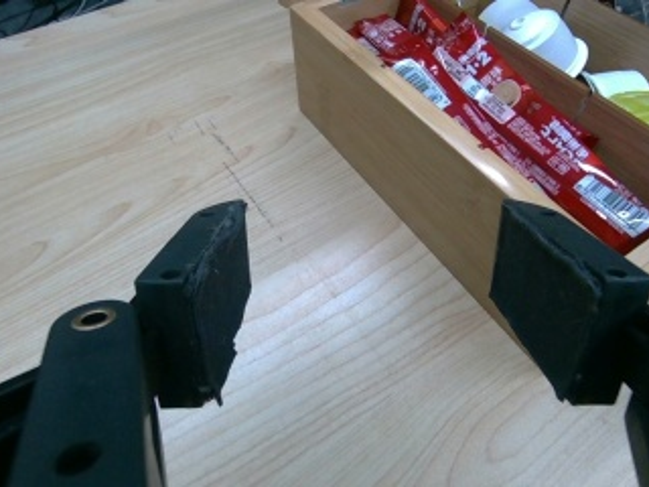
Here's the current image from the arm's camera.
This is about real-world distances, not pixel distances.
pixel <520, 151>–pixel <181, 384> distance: 0.183 m
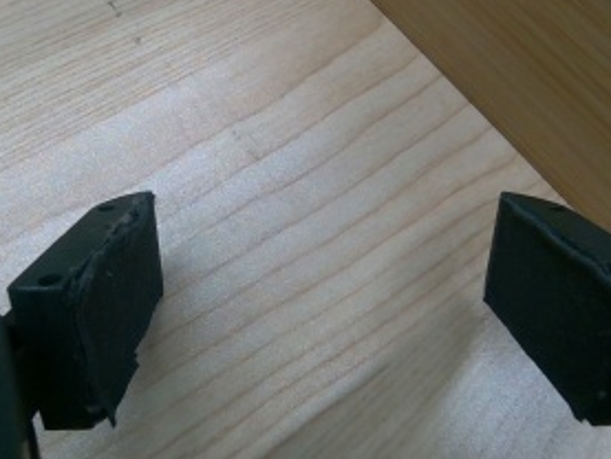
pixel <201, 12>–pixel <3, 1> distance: 0.052 m
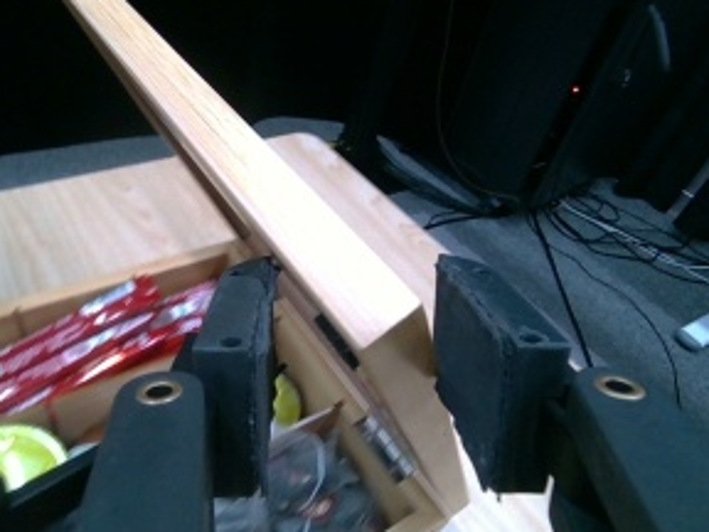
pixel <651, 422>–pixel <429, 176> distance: 1.792 m
